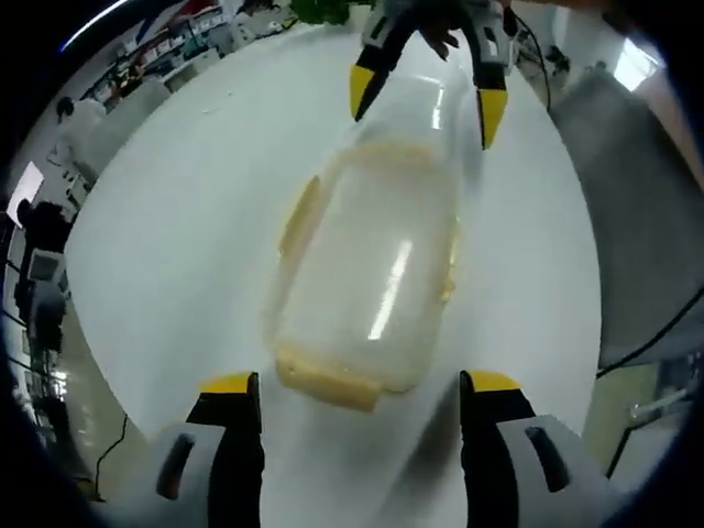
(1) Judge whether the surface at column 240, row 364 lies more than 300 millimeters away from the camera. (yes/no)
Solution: No.
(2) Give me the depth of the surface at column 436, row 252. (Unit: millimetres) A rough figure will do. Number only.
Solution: 159
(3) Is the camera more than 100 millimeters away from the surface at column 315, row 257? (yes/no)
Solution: Yes.
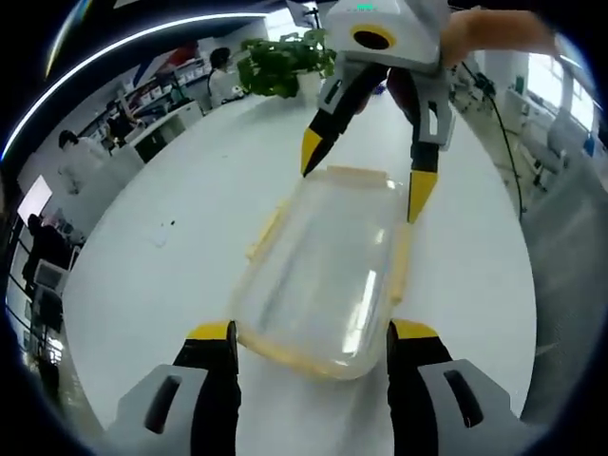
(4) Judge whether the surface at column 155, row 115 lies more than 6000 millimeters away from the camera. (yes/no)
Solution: No.
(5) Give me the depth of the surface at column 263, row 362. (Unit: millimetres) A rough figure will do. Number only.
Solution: 159
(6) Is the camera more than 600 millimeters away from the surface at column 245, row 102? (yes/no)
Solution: Yes.
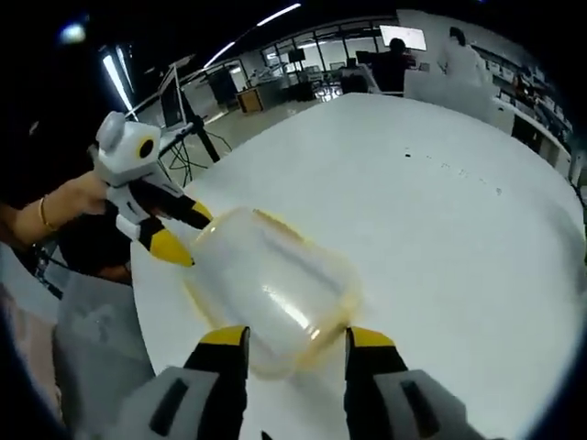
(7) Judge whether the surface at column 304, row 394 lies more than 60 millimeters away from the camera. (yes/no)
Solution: Yes.
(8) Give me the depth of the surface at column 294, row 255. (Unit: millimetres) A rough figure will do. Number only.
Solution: 245
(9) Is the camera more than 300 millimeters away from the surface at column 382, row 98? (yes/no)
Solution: Yes.
